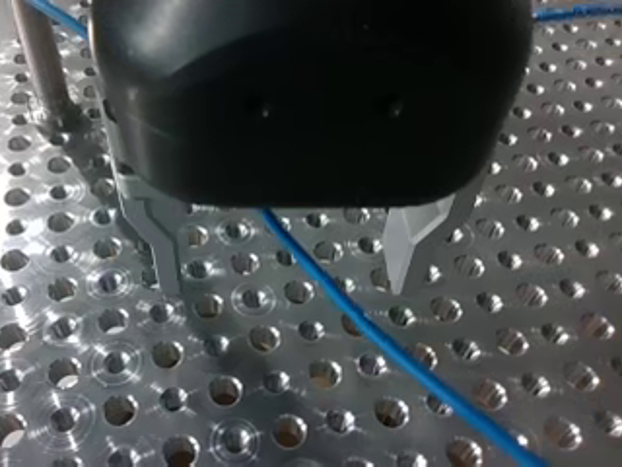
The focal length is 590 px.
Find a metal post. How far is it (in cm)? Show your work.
Position in the image: (34, 26)
Edges: (30, 67), (59, 58)
Apparent size = √((59 - 30)² + (67 - 58)²) = 30 px
Physical size ≈ 1.1 cm
Distance = focal length × physical size / apparent size = 590 × 1.1 / 30 = 21.6 cm
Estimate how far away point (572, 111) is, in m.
0.245
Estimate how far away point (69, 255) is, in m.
0.191
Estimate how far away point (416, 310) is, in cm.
18.1
